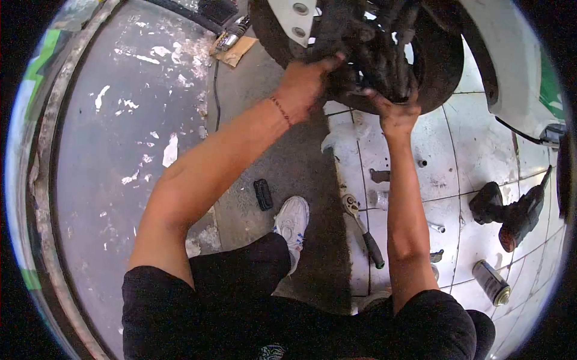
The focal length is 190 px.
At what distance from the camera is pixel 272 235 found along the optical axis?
0.454 meters

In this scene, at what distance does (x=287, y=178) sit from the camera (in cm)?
61.1

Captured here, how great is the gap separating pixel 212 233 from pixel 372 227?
649 millimetres

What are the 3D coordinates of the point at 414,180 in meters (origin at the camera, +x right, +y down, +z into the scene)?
(0.231, 0.005, 0.287)

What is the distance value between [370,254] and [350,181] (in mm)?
229

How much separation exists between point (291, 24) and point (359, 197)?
0.458 m

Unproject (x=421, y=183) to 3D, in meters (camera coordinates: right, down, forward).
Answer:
(0.372, 0.016, 0.424)

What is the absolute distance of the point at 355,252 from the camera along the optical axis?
506mm

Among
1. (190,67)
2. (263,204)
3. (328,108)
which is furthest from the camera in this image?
(190,67)

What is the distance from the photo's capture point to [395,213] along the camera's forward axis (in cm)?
30.2

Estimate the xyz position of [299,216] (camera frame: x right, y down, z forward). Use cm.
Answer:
(3.2, 11.7, 55.7)

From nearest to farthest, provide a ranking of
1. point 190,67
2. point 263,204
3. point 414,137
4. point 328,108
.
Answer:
1. point 414,137
2. point 328,108
3. point 263,204
4. point 190,67

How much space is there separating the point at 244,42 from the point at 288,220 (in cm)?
84.3

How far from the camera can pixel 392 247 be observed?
11.67 inches

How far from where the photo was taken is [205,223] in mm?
725

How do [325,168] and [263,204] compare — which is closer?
[325,168]

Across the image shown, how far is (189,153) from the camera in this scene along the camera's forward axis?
0.212 meters

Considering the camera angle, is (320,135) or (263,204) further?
(263,204)

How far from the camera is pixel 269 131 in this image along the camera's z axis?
230 millimetres

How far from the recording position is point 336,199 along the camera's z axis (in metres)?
0.541

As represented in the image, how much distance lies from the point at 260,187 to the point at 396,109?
1.633ft

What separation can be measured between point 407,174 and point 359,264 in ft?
1.142

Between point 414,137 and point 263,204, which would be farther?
point 263,204
